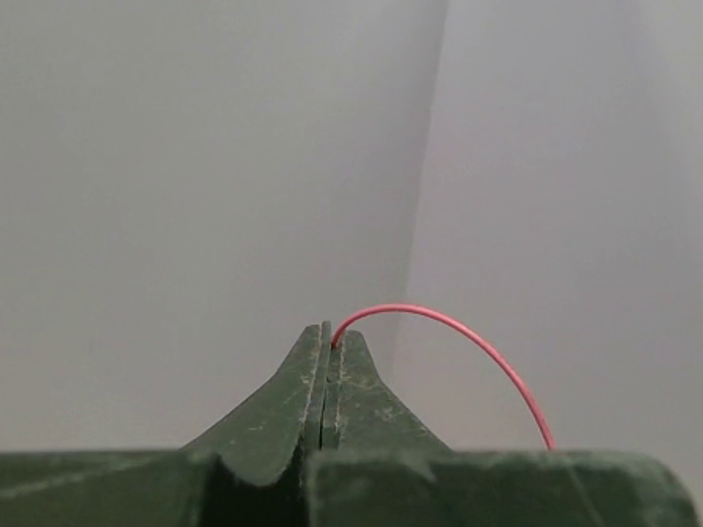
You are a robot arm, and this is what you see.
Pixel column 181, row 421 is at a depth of 82.9 centimeters.
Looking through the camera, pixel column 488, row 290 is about 88.5 centimeters away.
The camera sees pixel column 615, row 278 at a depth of 77.5 centimeters.
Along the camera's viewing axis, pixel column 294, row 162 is 78.9 centimeters out.
